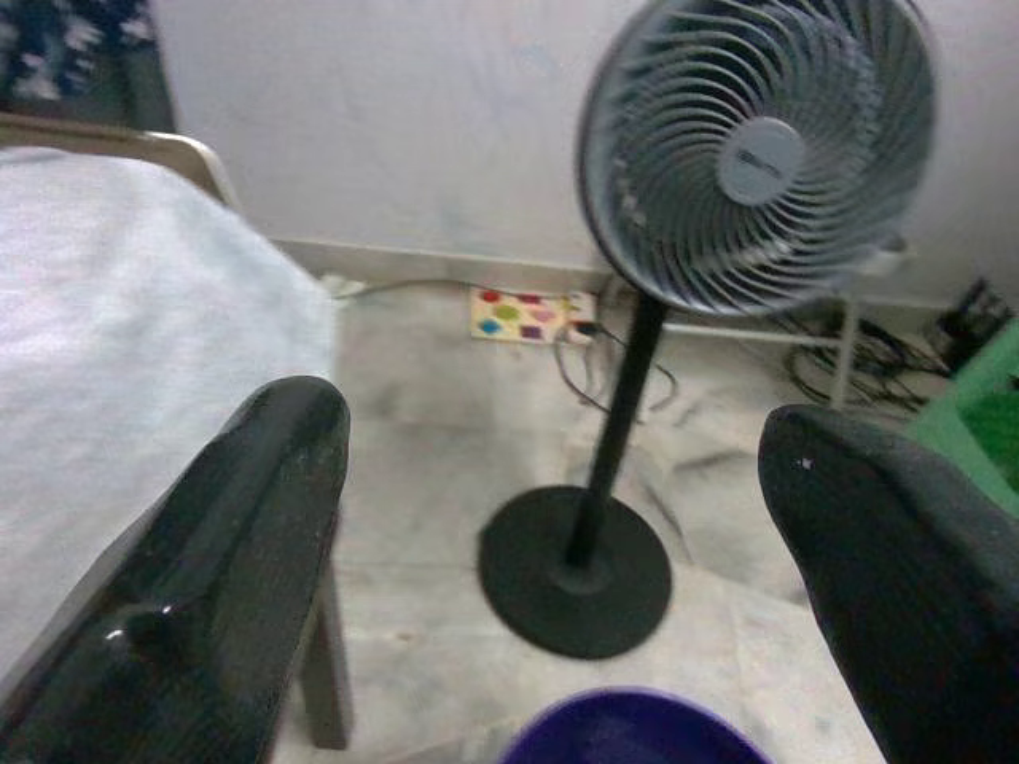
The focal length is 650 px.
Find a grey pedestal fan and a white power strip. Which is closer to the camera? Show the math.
Grey pedestal fan: at (750, 153), depth ~ 46.3 cm
White power strip: at (532, 314), depth ~ 142.7 cm
Depths: 46.3 < 142.7
Closer: grey pedestal fan
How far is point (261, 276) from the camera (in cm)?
25.9
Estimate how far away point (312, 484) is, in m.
0.084
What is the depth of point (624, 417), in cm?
75.6
